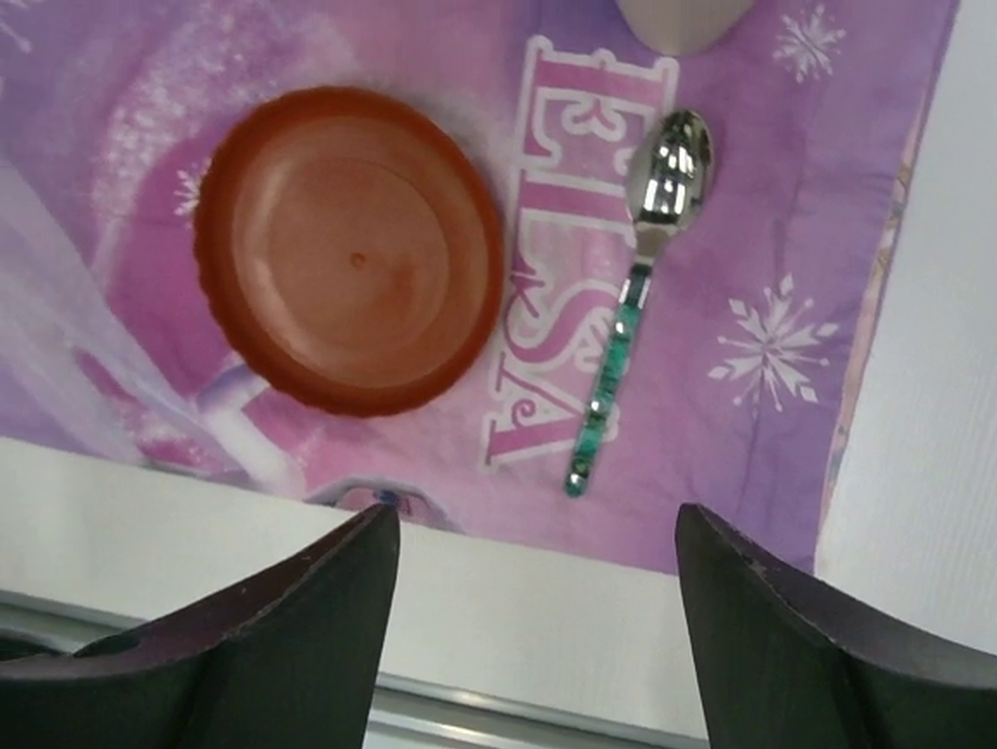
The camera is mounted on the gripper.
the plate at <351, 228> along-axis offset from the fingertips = 0.240 m
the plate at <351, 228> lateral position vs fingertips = left by 0.107 m
